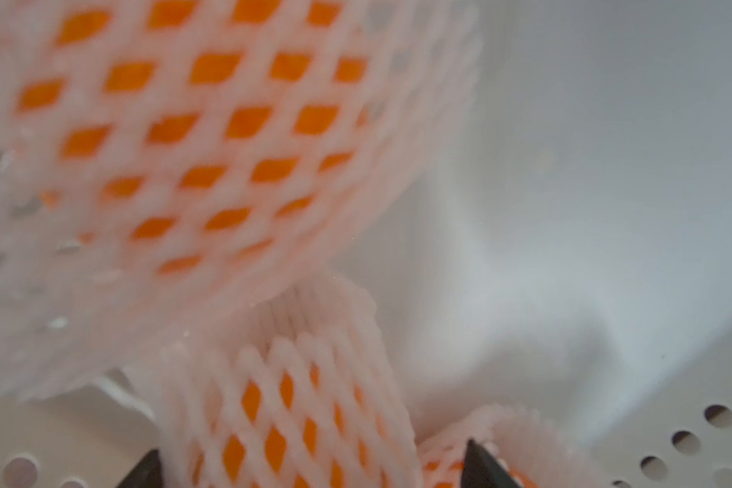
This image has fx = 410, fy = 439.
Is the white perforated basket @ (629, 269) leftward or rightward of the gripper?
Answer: right
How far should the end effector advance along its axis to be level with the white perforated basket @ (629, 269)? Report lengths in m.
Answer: 0.060
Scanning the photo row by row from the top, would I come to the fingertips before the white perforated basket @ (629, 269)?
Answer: no
